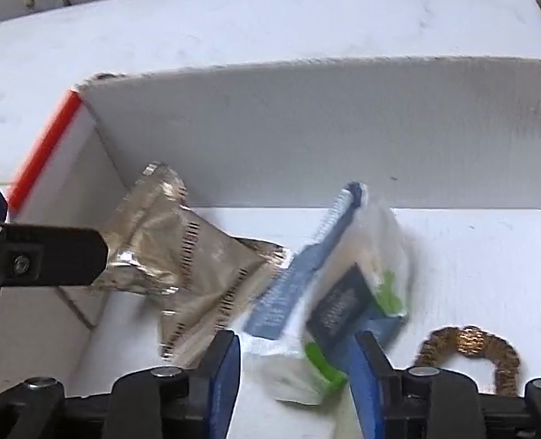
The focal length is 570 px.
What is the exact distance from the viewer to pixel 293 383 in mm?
258

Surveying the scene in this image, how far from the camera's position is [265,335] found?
0.839 feet

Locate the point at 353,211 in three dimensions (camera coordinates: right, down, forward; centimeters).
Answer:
(4.0, -0.4, 27.5)

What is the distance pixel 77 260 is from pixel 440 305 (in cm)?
20.4

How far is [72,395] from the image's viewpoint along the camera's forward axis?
314 millimetres

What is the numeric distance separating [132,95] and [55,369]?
0.165 meters

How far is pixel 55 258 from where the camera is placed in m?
0.161

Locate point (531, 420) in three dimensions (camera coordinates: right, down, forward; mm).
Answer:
(41, 32, 81)

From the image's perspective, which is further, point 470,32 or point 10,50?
point 10,50

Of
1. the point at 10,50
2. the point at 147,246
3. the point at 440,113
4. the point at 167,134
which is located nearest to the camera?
the point at 440,113

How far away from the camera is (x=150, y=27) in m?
0.575

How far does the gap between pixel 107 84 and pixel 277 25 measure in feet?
0.811

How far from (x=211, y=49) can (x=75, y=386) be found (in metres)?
0.333

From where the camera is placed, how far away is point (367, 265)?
10.98 inches

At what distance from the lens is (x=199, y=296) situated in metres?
0.312

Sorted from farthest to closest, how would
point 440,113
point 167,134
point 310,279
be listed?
point 167,134
point 440,113
point 310,279

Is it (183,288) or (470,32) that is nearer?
(183,288)

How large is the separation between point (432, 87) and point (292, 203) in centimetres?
12.5

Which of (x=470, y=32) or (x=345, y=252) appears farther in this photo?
(x=470, y=32)

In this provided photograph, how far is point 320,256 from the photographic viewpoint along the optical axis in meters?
0.264

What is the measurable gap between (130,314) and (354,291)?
14.8 centimetres

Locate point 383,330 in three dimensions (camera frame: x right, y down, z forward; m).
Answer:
(0.058, 0.058, 0.289)

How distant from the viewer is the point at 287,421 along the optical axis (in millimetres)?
278
